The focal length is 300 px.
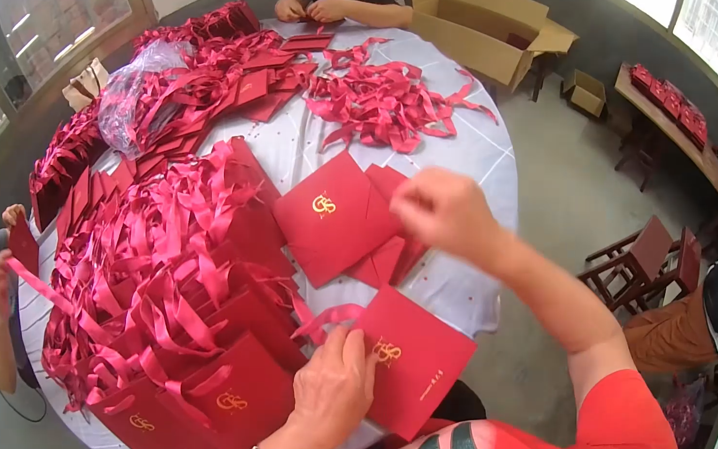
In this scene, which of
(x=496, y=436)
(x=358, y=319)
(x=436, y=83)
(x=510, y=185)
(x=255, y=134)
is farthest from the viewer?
(x=436, y=83)

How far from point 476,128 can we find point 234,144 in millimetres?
453

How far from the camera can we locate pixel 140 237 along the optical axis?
1.068 feet

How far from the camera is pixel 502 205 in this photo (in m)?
0.441

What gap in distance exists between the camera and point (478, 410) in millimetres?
485

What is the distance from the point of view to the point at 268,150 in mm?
517

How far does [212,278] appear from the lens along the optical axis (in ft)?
0.827

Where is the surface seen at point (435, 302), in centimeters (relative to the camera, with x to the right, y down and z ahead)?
(9.7, 10.0, 36.5)

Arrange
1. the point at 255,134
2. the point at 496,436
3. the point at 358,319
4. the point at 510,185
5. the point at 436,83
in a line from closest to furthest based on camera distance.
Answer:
the point at 496,436
the point at 358,319
the point at 510,185
the point at 255,134
the point at 436,83

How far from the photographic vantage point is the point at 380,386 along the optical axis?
302 mm

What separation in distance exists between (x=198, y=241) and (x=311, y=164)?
27.4 centimetres

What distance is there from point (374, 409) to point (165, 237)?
12.36 inches

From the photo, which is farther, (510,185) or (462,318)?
(510,185)

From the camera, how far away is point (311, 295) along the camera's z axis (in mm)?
372

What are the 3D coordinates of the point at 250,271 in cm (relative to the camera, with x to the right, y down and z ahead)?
(-11.2, 4.8, 29.2)

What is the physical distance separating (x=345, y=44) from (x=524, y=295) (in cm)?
79.8

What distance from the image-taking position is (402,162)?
0.487m

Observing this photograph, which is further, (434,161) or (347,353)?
(434,161)

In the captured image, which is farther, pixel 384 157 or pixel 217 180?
pixel 384 157

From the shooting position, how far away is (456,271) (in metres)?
0.384

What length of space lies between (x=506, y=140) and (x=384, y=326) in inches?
16.79

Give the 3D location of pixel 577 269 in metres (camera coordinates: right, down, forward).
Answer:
(1.811, 0.369, 1.977)

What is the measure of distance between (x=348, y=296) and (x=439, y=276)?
4.80 inches
